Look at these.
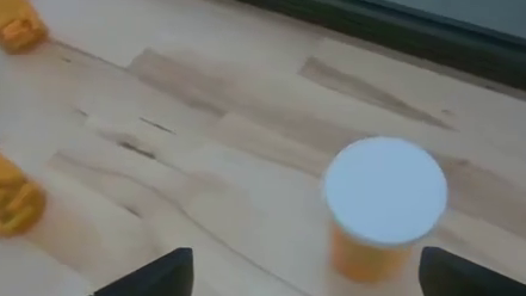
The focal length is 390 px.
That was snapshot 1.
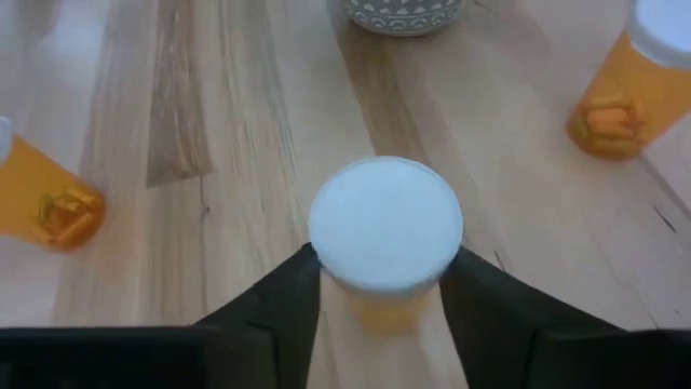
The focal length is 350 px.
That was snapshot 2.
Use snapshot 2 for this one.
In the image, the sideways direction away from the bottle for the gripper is left.
